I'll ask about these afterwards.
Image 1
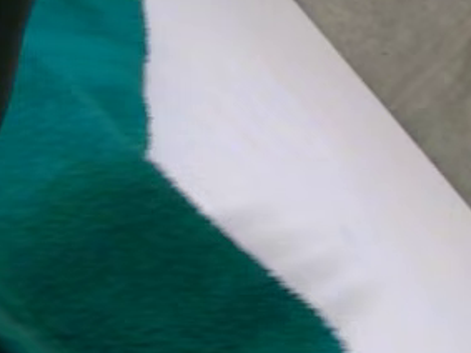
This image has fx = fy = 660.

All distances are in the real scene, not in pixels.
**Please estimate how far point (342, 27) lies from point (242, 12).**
15.4 cm

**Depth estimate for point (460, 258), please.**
53.7 cm

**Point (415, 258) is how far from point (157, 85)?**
22.6 cm

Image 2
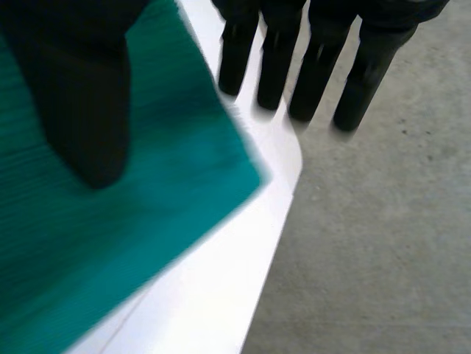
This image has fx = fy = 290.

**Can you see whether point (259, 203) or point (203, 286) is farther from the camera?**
point (259, 203)

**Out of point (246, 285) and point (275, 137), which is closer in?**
point (246, 285)

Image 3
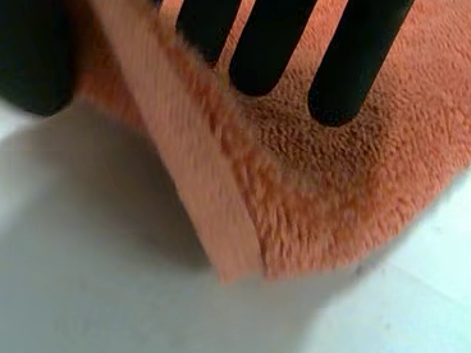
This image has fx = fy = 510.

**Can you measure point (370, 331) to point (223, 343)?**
3.9 cm

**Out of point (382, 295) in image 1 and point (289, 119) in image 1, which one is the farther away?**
point (289, 119) in image 1

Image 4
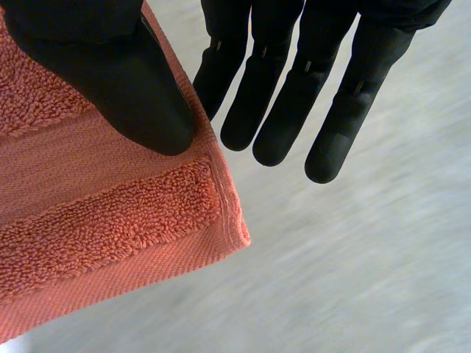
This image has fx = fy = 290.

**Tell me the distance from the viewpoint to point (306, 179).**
60.2 cm

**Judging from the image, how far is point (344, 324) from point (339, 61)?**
58.6 cm

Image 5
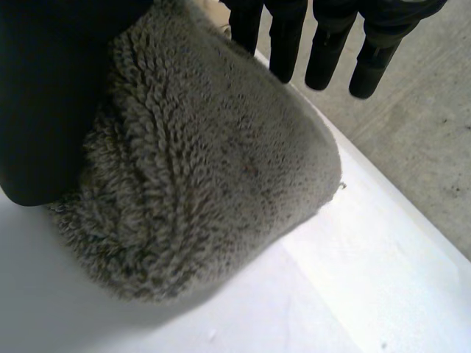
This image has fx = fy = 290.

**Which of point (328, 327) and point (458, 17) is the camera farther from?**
point (458, 17)

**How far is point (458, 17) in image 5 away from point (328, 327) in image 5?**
66.2 cm

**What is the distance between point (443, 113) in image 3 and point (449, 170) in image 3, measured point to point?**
2.0 cm

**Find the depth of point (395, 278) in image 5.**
23.8 cm

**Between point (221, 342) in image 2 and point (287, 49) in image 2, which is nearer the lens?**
point (287, 49) in image 2

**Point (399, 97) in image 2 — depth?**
54.7 cm

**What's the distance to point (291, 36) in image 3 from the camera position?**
13.7 cm

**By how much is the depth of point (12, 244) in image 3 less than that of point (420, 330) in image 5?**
9.3 cm

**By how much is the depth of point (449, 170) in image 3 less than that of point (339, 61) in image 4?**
44.3 cm

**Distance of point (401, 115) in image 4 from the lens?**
64.6 cm

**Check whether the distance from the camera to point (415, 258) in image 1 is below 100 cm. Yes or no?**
yes

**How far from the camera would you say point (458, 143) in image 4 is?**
69.9 cm

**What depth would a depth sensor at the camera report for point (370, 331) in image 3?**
12.9 cm

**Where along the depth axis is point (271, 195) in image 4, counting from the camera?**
58.5 cm

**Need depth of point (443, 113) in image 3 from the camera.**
16.1 cm

